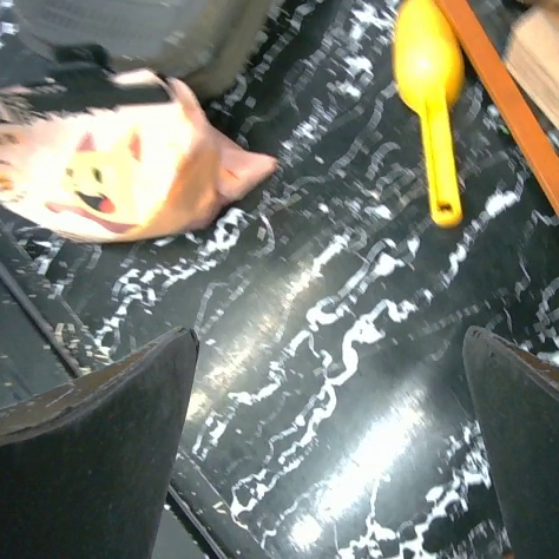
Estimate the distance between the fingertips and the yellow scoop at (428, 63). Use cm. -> 32.3
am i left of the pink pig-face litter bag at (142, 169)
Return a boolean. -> false
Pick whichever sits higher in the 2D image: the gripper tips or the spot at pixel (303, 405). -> the gripper tips
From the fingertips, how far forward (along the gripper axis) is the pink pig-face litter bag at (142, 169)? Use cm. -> 21.8
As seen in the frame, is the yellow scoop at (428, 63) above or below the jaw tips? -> above
